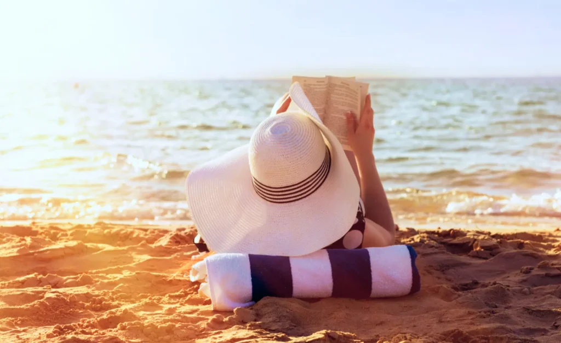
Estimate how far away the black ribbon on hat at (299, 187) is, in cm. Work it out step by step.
Endpoints: (255, 192), (331, 162)
Real span: about 39.5 cm
Apparent span = sqrt((331 - 255)^2 + (192 - 162)^2) = 82 px
Focal length: about 540 px
Depth = focal length * real span / apparent span = 540 * 39.5 / 82 = 260.1 cm
